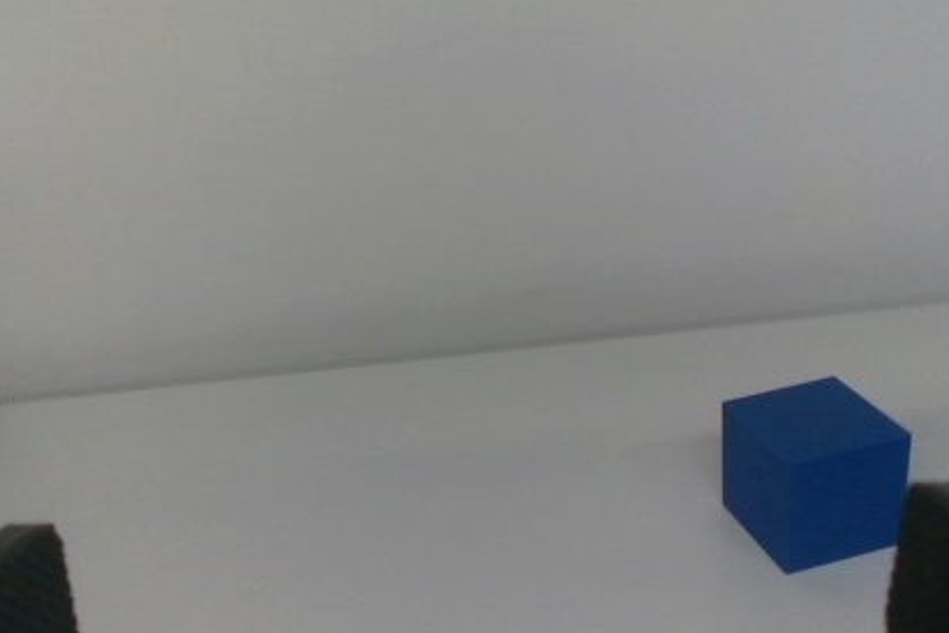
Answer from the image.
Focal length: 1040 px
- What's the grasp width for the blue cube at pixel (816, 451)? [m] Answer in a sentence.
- Side to side, the width of the blue cube at pixel (816, 451) is about 0.076m.
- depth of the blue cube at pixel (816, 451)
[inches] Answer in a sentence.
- From where the picture was taken, the blue cube at pixel (816, 451) is about 15.3in away.
